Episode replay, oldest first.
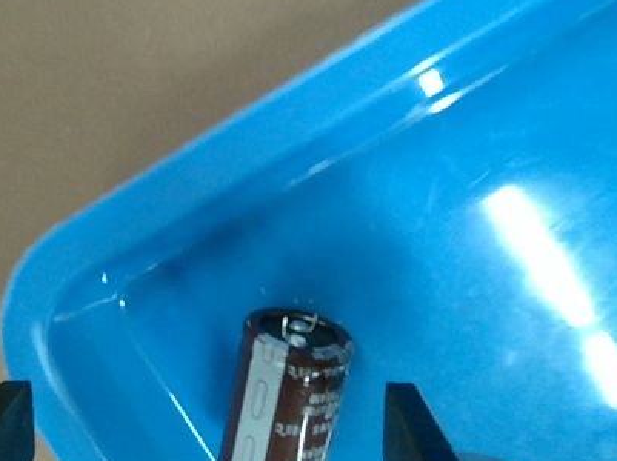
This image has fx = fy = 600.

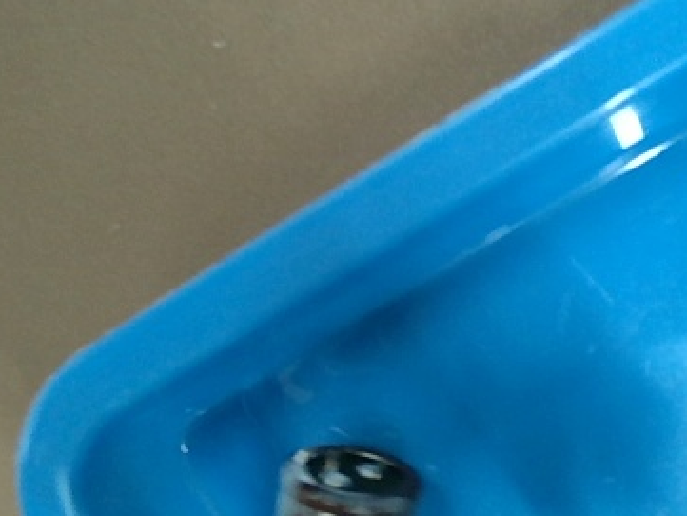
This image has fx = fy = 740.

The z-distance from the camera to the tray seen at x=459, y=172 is 13.1 cm.
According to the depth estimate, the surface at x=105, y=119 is 18.2 cm from the camera.
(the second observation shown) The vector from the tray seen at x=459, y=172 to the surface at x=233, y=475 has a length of 9.7 cm.
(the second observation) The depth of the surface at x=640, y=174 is 15.1 cm.
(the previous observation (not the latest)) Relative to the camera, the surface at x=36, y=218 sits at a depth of 17.6 cm.
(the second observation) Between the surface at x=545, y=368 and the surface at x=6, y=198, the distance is 13.5 cm.
